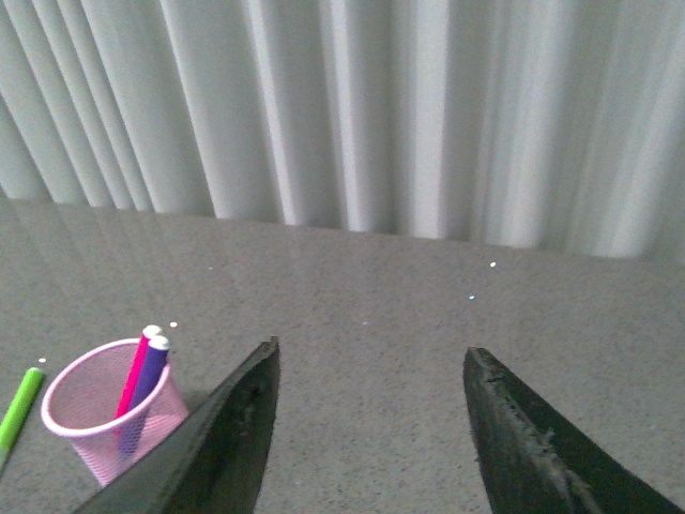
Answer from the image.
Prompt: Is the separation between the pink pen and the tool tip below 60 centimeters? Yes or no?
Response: yes

